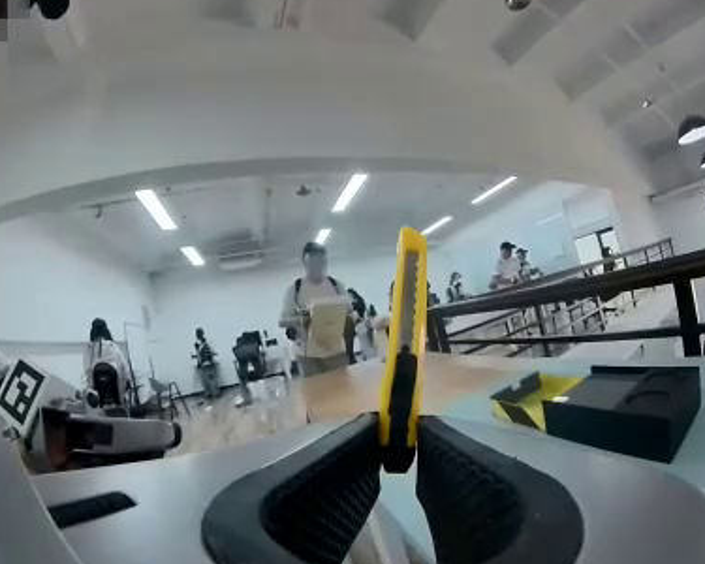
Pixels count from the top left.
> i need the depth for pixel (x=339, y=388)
~57.8 inches.
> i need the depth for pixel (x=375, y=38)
~92.0 inches.
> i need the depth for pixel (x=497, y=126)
~106.3 inches.
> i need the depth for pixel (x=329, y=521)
~2.9 inches.
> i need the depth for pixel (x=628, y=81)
~107.7 inches.
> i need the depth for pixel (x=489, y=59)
~114.3 inches.
